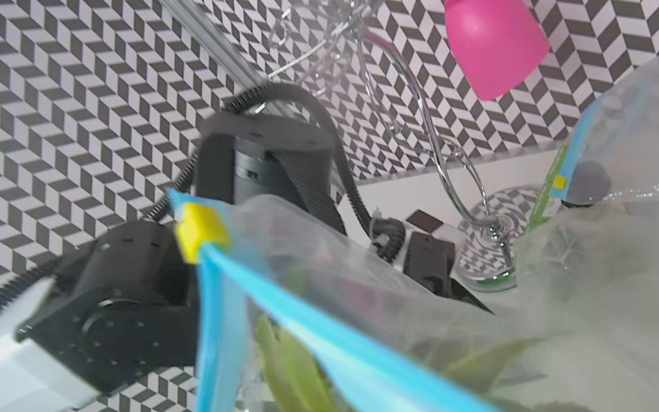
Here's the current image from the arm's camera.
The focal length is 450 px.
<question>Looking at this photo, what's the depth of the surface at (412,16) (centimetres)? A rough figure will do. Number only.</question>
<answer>61</answer>
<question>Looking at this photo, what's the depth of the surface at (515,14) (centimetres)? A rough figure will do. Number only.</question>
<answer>42</answer>
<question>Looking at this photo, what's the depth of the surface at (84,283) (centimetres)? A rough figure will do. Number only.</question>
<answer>22</answer>
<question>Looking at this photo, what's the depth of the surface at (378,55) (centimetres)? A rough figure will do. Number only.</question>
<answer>68</answer>
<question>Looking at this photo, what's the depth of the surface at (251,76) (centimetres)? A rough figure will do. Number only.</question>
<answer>89</answer>
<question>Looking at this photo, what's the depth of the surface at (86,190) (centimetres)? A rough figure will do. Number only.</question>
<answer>75</answer>
